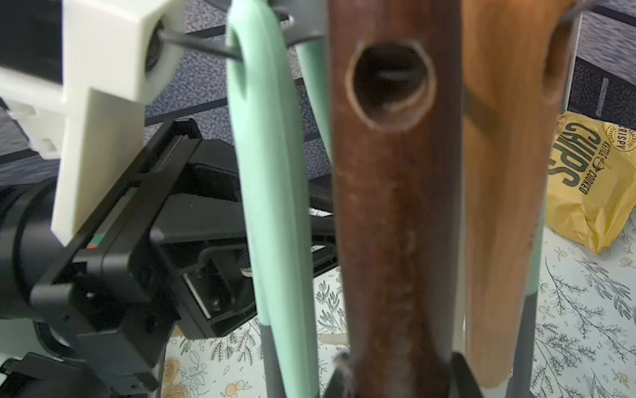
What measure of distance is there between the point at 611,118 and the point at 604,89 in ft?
0.165

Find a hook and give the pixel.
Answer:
(402, 70)

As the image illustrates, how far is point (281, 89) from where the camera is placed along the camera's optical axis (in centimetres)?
7.6

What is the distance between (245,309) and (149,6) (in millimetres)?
119

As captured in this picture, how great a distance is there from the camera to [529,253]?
0.288ft

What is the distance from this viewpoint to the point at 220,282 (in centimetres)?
18.0

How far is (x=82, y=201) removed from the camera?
0.156 meters

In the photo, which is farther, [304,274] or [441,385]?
[304,274]

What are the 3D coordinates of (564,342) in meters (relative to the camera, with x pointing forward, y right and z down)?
(0.396, 0.272, 0.148)

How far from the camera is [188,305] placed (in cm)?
17.4

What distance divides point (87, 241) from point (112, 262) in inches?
0.75

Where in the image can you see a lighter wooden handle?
[512, 165]

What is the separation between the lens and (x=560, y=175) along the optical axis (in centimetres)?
46.9

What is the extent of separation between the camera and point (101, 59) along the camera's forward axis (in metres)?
0.122

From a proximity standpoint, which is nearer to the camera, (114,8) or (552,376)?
(114,8)

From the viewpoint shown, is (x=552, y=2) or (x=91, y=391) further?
(x=91, y=391)

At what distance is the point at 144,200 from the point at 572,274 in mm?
485

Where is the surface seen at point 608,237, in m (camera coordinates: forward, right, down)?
(0.434, 0.368, 0.048)

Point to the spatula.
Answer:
(391, 225)

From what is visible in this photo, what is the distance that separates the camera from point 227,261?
6.88 inches
